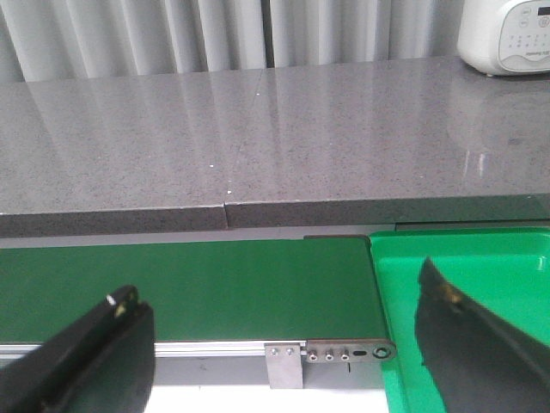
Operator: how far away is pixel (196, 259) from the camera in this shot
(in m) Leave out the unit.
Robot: 0.502
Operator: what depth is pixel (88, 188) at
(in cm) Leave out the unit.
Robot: 62.3
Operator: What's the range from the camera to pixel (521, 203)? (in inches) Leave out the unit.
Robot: 20.8
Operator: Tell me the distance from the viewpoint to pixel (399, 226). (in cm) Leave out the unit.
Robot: 57.3
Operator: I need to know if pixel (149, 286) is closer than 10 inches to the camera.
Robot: no
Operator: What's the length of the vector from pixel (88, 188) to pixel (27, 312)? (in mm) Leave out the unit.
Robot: 218
